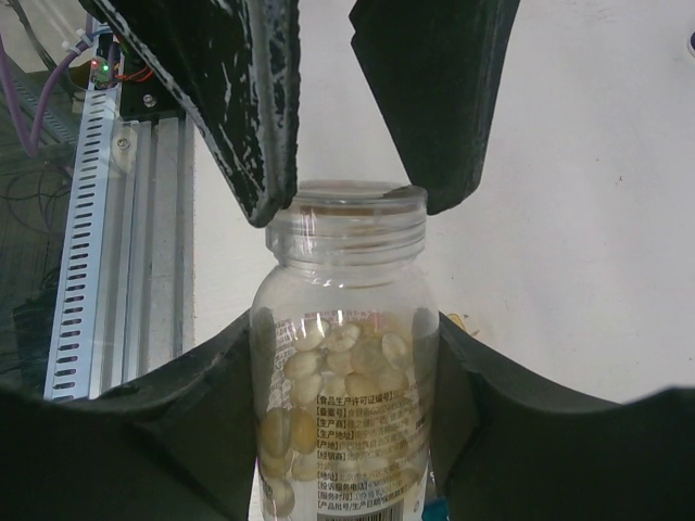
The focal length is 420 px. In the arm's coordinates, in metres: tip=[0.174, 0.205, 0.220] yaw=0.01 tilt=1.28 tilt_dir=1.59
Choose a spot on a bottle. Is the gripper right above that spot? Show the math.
Bottle: at (348, 370)
Spot straight below the gripper: (345, 313)
Offset right in the image ~ 0.004 m
Offset up in the image ~ -0.027 m
Image right, in the arm's axes = (cos(yaw), sin(yaw)) = (cos(0.01), sin(0.01)) = (1.000, 0.010)
Image up, in the arm's axes = (-sin(yaw), cos(yaw)) = (-0.010, 1.000)
Move = offset right * image right + offset up * image up = 0.004 * (1.000, 0.010) + (-0.027) * (-0.010, 1.000) = (0.004, -0.027) m
Target = tip + move = (0.174, 0.205) + (0.004, -0.027) = (0.178, 0.178) m
Distance to move = sqrt(0.004**2 + (-0.027)**2) = 0.027 m
Lined up (within 0.02 m)? 0.027 >= 0.02, so no
